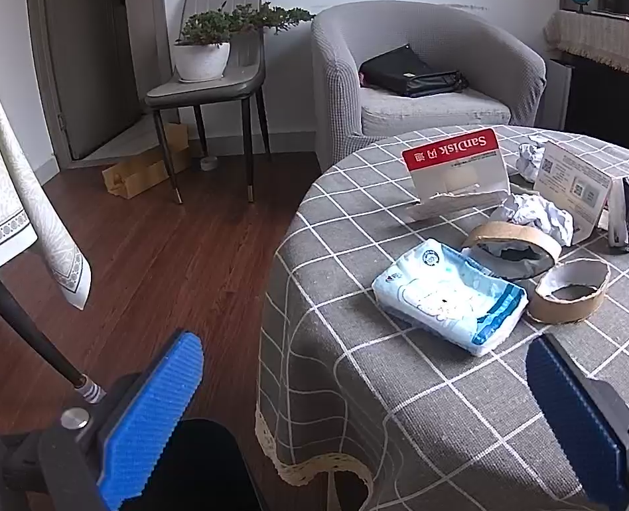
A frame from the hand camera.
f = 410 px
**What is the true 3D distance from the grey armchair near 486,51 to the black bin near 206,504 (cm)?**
144.0 cm

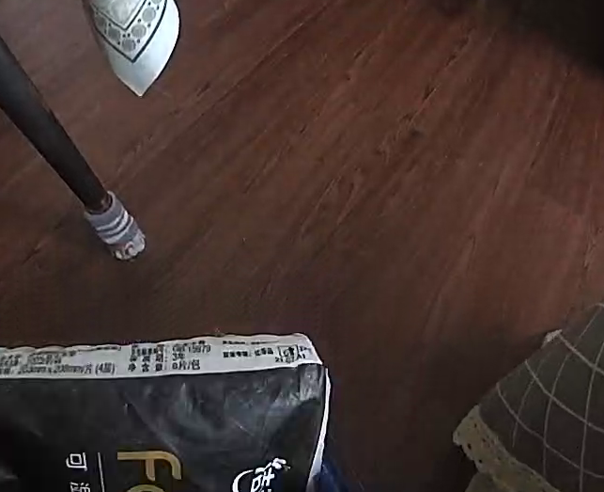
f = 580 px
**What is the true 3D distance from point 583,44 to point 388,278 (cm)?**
71.4 cm

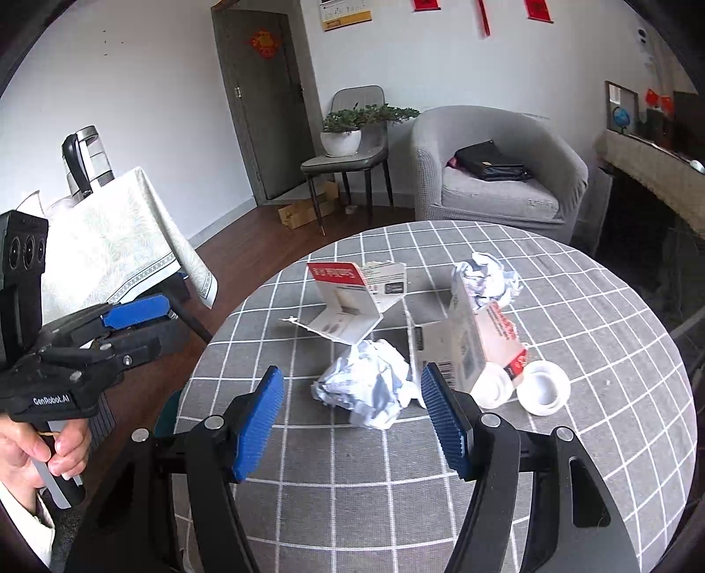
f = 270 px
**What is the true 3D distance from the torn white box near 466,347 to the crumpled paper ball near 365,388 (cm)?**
6.5 cm

